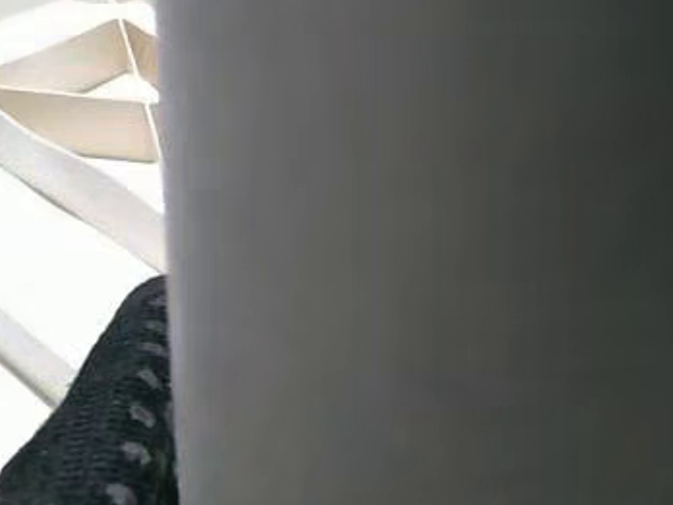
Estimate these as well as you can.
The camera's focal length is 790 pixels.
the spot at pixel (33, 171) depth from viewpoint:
13 inches
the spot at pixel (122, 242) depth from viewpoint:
12 inches
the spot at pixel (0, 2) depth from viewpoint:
19 inches
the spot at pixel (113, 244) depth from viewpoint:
12 inches
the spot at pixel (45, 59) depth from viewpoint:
15 inches
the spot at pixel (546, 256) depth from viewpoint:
2 inches
